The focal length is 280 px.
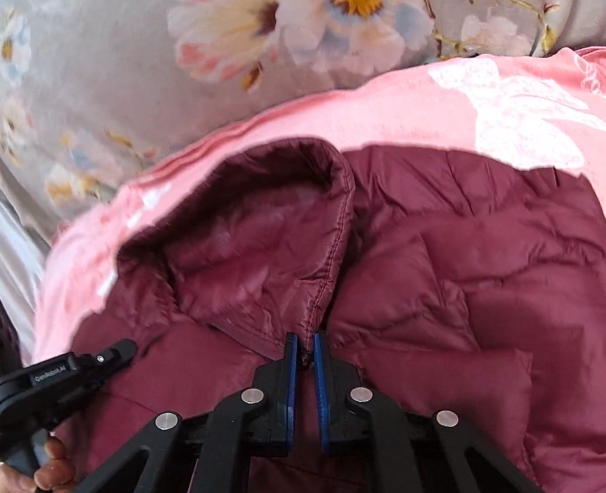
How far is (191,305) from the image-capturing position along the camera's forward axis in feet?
0.660

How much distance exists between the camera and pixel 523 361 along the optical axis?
0.076 metres

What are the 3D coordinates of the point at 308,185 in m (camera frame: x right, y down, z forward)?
(0.004, -0.044, 0.199)

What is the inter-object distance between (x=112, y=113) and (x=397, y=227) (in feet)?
1.652

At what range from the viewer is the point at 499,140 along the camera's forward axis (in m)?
0.195

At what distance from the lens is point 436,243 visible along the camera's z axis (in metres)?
0.131

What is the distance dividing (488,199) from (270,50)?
13.21 inches

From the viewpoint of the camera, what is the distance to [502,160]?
7.03 inches

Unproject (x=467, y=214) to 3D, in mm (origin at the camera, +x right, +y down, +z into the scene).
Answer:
(96, -21, 142)

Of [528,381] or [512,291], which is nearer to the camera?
[528,381]

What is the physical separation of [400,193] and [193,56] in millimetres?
347

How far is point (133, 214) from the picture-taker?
485mm

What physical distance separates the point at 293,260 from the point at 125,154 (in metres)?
0.506

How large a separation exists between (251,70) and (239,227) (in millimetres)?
277

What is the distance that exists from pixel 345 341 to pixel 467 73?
14.85 inches

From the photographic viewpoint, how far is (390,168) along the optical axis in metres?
0.181

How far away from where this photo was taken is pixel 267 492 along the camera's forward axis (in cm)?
7.8

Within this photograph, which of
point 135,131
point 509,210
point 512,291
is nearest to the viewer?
point 512,291

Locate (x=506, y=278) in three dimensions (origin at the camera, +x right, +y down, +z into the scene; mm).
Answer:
(93, 12, 101)

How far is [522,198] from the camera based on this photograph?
129 mm

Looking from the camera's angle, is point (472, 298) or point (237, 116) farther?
point (237, 116)

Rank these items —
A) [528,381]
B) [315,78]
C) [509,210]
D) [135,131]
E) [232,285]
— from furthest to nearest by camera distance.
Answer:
[135,131] > [315,78] > [232,285] > [509,210] > [528,381]
